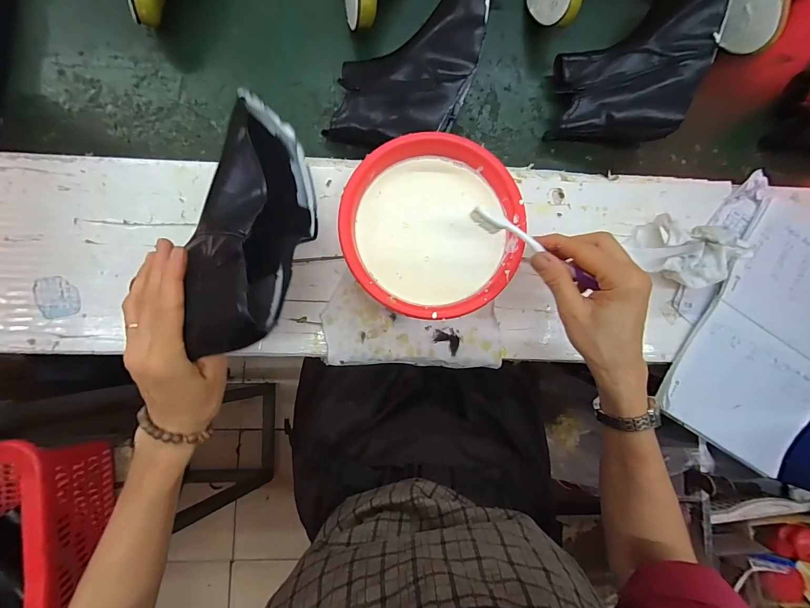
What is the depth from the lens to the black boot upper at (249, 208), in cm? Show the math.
Edge pixels: (272, 109), (189, 360)
Actual span across the line of sight ≈ 24.0 cm
Apparent span = sqrt((272 - 189)^2 + (360 - 109)^2) = 264 px
Focal length ≈ 350 px
Distance = focal length * actual span / apparent span = 350 * 24.0 / 264 = 31.8 cm
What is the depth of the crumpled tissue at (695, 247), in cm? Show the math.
Edge pixels: (624, 245), (751, 253)
Actual span across the line of sight ≈ 15.4 cm
Apparent span = sqrt((751 - 624)^2 + (253 - 245)^2) = 127 px
Distance = focal length * actual span / apparent span = 350 * 15.4 / 127 = 42.4 cm
